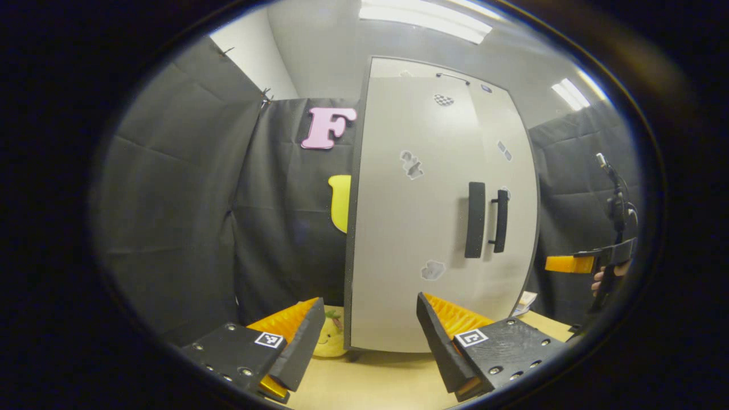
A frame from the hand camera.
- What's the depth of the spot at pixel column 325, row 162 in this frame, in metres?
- Around 0.937 m.
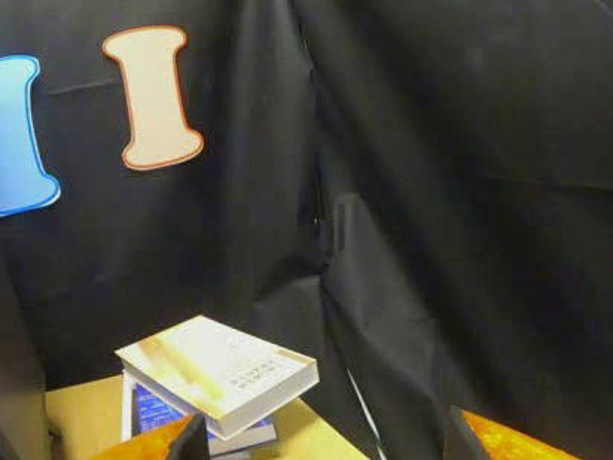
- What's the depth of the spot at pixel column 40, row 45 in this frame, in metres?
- Around 0.675 m.
